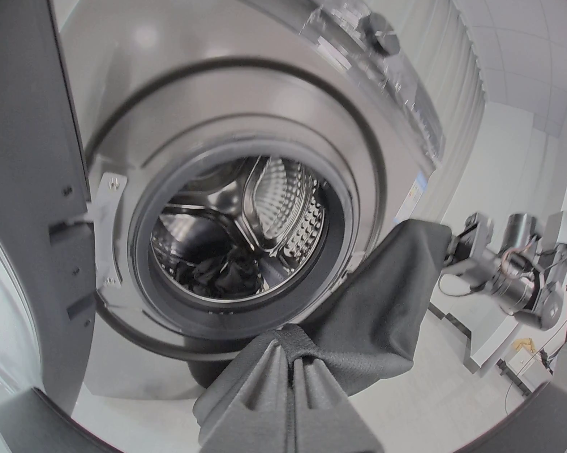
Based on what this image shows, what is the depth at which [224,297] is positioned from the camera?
1.347 ft

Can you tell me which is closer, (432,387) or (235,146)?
(235,146)

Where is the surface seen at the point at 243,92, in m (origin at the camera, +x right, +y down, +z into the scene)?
(-0.037, -0.126, 0.153)

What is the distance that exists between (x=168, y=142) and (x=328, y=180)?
180mm

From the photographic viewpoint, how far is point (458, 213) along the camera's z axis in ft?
5.235

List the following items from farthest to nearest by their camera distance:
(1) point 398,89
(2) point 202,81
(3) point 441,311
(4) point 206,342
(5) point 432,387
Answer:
(3) point 441,311 → (5) point 432,387 → (4) point 206,342 → (1) point 398,89 → (2) point 202,81

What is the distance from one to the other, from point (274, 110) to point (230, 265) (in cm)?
33.1

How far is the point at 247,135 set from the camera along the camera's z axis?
16.9 cm

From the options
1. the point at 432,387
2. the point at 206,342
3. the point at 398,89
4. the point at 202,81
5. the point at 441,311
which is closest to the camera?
the point at 202,81

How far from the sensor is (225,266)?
16.14 inches

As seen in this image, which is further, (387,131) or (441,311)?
(441,311)

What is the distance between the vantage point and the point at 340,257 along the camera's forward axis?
0.313 meters

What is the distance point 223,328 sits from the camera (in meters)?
0.288

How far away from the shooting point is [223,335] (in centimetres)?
28.4

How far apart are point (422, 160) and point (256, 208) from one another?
1.371 feet

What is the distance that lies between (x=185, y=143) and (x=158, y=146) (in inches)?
0.98

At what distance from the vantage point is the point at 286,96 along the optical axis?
0.170 metres

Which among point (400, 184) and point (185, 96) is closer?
point (185, 96)

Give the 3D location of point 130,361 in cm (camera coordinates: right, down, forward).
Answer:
(-25.4, 21.7, 20.8)

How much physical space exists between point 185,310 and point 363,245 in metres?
0.332

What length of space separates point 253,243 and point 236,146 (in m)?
0.432

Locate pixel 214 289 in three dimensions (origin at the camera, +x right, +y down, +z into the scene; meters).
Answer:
(-0.164, 0.146, 0.411)

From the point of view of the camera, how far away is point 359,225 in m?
0.309
